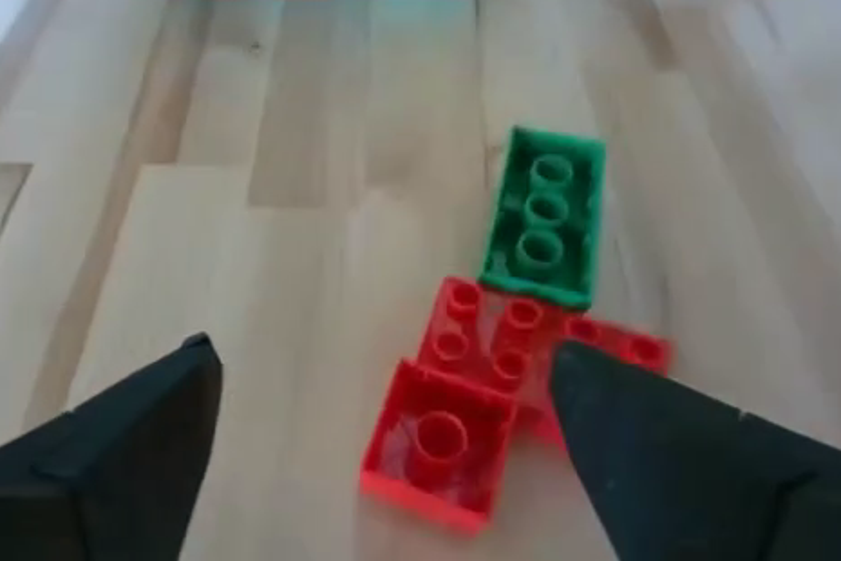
From where this photo was taken, how far away is the green block at 543,209? In cm, please. A rough figure will do. Leave out the unit.
Answer:
18
Does the green block at 543,209 appear on the right-hand side relative to the gripper? True or false?
Answer:
true
From where the fingers are now, what move reaches the red blocks at 451,418? Give all three directions. In cm, please. A rough figure will do. Leave out the unit. Use signs: + is right and down and forward.
Answer:
[2, 3, 3]
